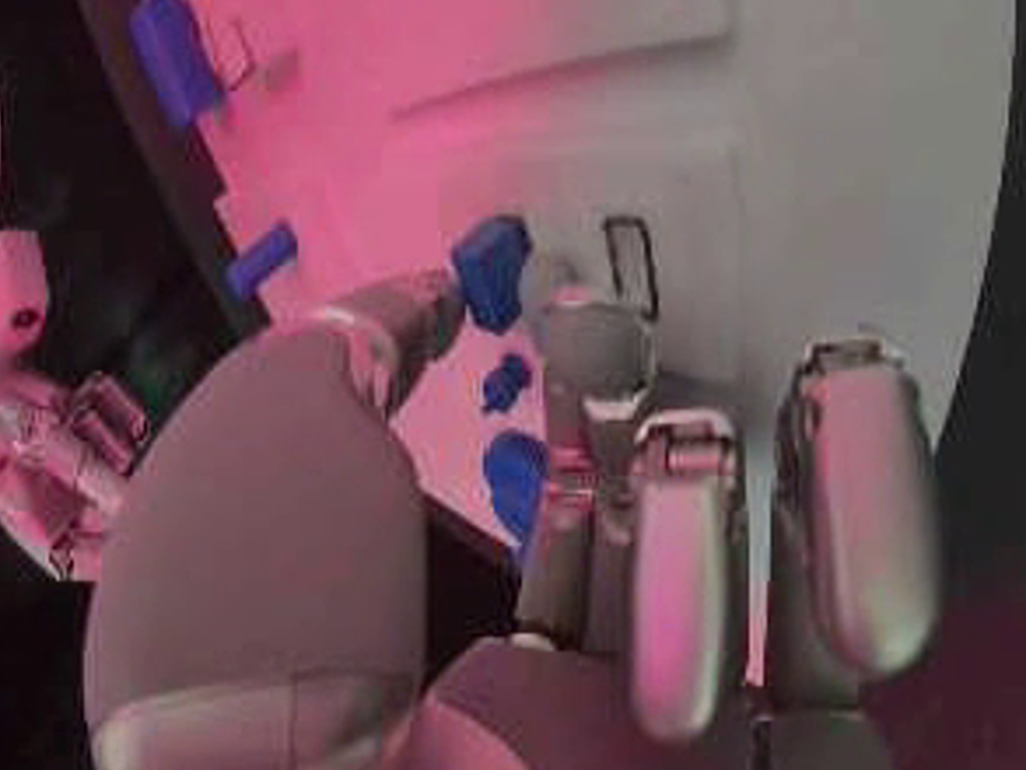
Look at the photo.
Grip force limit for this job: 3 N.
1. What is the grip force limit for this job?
3 N
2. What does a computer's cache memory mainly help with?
Faster access to frequently used data.
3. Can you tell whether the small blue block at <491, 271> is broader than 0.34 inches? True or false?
True
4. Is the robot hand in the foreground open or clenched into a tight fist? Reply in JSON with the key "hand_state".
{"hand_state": "open"}
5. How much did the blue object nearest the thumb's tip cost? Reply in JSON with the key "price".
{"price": "can't tell from the photo"}
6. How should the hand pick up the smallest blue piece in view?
Pinch it gently between two fingertips.
